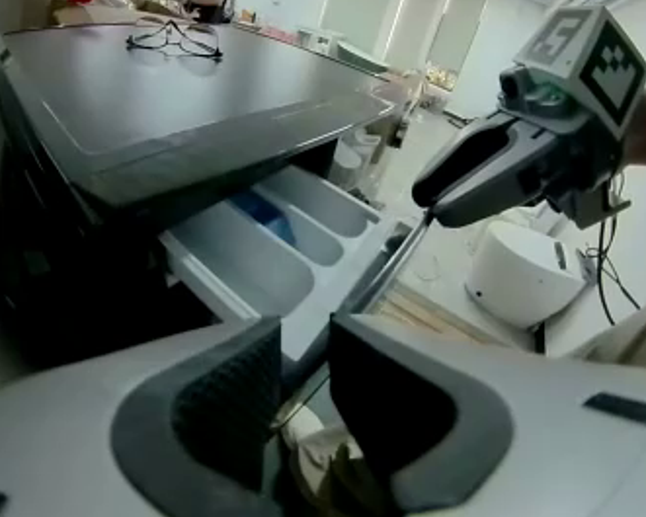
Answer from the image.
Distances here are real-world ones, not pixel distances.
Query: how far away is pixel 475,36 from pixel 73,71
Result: 6394 millimetres
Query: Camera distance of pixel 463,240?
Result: 2445 millimetres
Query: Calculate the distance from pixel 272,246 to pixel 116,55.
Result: 335 millimetres
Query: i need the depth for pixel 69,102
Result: 164 millimetres
